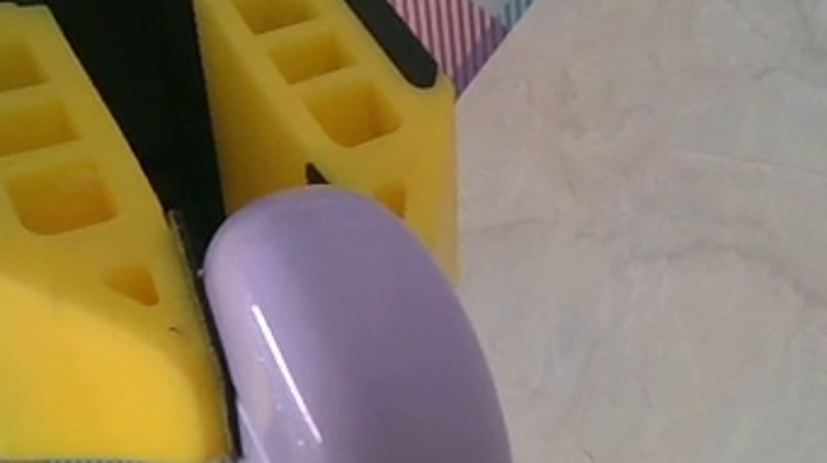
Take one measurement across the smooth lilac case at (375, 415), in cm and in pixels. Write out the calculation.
Physical size ≈ 2.6 cm
Opposite edges: (243, 450), (490, 385)
Size in pixels = √((490 - 243)² + (450 - 385)²) = 255 px
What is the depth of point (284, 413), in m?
0.089
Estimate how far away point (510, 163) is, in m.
0.625
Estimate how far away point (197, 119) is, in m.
0.154
